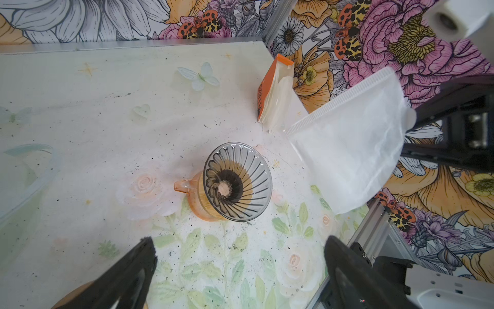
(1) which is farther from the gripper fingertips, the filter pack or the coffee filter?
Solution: filter pack
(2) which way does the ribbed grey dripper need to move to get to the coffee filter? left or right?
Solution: right
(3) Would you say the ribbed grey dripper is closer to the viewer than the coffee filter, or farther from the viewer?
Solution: farther
